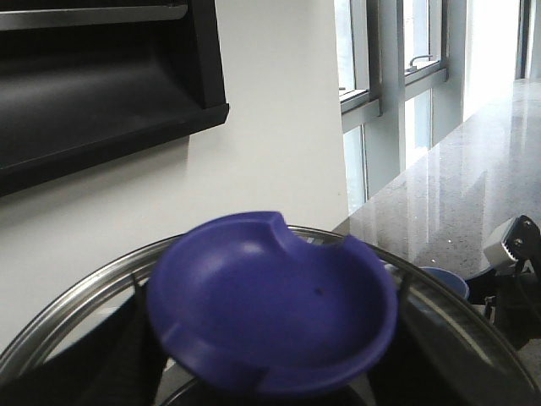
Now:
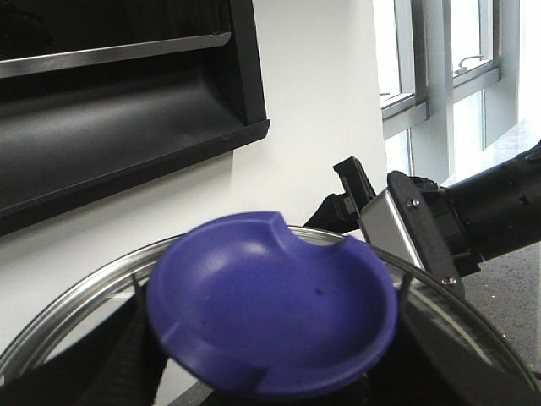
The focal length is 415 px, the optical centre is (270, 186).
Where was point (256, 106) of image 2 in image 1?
[215, 88]
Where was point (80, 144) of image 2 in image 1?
[12, 121]
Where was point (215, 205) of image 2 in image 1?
[169, 195]
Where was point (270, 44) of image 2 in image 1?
[230, 25]
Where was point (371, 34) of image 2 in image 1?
[331, 23]
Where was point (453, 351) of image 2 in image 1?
on the gripper
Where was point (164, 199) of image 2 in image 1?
[112, 187]
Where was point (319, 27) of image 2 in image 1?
[280, 11]
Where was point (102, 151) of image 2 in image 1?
[39, 130]
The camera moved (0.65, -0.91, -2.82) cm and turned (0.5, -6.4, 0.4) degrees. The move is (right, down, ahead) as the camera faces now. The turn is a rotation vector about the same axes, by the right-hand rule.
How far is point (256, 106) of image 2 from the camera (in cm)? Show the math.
Match in image 1: (215, 88)
Lens distortion: small
With the camera's turn undone = (215, 88) rotated by (-0.5, 6.4, -0.4) degrees = (261, 93)
Shift in y = 93 − 106 = -13 px
Pixels from centre = 93 − 186 = -93 px
Depth = (focal length × move down − pixels from centre × move ahead) ÷ shift = (415 × (-0.91) − (-93) × (-2.82)) ÷ (-13) = (-377.65 − 262.26) ÷ (-13) = -639.91 ÷ (-13) = 49.2 cm
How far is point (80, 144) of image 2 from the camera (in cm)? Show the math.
Match in image 1: (12, 121)
Lens distortion: small
With the camera's turn undone = (12, 121) rotated by (-0.5, 6.4, -0.4) degrees = (72, 130)
Shift in y = 130 − 144 = -14 px
Pixels from centre = 130 − 186 = -56 px
Depth = (focal length × move down − pixels from centre × move ahead) ÷ shift = (415 × (-0.91) − (-56) × (-2.82)) ÷ (-14) = (-377.65 − 157.92) ÷ (-14) = -535.57 ÷ (-14) = 38.3 cm
